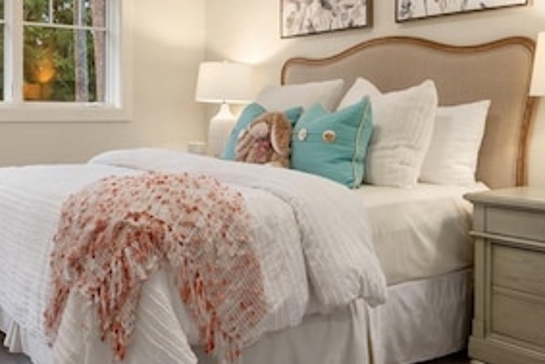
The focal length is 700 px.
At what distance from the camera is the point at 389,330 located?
2.84m

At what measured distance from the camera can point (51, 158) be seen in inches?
174

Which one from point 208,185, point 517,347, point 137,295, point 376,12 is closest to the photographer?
point 137,295

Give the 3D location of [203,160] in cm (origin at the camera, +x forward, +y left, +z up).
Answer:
(304, 31, 9)

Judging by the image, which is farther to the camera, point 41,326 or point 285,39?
point 285,39

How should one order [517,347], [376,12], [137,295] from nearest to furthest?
[137,295], [517,347], [376,12]

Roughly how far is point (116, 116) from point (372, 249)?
262 cm

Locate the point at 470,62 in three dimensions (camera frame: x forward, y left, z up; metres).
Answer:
(3.53, -0.93, 0.58)

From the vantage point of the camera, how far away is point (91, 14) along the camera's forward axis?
4707 mm

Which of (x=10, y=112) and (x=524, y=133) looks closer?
(x=524, y=133)

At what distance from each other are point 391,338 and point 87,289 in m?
1.34

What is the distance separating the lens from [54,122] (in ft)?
14.5

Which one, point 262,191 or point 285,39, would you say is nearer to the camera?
point 262,191

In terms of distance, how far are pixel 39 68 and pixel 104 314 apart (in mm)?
2913

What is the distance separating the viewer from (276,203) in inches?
94.6

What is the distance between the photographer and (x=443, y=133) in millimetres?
3360

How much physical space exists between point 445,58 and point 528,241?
118 centimetres

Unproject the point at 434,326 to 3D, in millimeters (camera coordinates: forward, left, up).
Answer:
(3016, -629, -573)

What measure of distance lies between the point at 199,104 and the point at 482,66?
2332 millimetres

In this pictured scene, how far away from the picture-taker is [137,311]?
6.43ft

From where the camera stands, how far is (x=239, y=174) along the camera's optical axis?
267cm

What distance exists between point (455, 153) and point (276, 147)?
796mm

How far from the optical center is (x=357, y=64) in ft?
13.2
